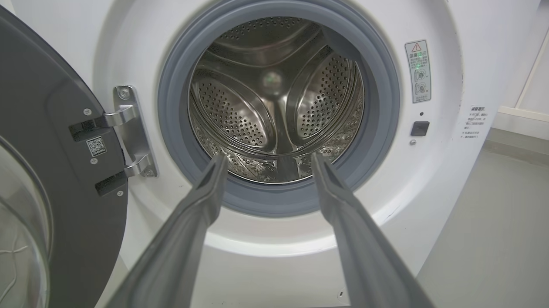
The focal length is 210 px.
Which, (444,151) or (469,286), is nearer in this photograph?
(444,151)

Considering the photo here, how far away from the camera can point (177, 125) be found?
311mm

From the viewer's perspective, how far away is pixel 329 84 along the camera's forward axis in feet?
2.228

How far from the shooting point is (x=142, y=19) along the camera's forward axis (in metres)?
0.244

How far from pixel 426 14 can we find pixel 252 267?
497 millimetres

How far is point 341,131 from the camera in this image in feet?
2.265

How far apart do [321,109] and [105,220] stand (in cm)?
62.6

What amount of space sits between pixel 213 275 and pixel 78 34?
46.1cm

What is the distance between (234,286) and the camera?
47.2 cm

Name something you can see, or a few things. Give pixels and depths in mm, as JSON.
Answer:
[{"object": "drum", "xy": [276, 104], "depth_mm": 697}]

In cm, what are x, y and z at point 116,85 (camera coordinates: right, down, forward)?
(-21.1, -9.2, 27.8)

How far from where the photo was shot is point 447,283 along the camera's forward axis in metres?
0.586

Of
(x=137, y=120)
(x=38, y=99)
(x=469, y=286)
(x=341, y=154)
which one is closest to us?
(x=38, y=99)

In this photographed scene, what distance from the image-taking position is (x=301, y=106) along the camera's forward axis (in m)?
0.707

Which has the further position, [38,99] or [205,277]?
[205,277]

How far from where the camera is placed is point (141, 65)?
0.270 meters

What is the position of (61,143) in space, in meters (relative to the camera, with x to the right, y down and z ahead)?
(-0.228, -0.011, 0.220)

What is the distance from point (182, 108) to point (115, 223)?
185 mm
